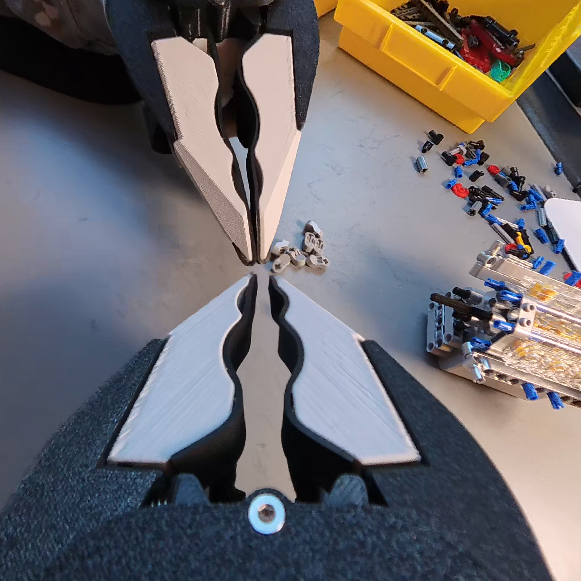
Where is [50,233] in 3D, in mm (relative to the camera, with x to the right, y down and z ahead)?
(-145, -34, 182)

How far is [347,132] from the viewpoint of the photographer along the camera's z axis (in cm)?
32.0

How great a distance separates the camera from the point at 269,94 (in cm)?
15.3

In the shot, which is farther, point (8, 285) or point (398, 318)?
point (398, 318)

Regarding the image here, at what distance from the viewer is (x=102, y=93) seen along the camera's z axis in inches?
9.45

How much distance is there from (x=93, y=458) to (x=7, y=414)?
0.395ft

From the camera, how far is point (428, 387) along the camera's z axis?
8.18 inches

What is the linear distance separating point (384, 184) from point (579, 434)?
9.27 inches

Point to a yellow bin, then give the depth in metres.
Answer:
[468, 31], 0.498 metres

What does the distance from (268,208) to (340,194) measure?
0.445 ft

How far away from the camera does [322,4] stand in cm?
39.7

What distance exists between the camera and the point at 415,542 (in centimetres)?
4.7

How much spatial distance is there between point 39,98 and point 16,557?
29.7 centimetres

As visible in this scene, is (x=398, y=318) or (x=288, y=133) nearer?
(x=288, y=133)

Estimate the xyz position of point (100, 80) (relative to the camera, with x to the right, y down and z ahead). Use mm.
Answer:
(-144, -157, 239)

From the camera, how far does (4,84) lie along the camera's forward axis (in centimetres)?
22.6

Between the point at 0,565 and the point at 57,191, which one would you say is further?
the point at 57,191

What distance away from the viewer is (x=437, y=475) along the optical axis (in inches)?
2.41
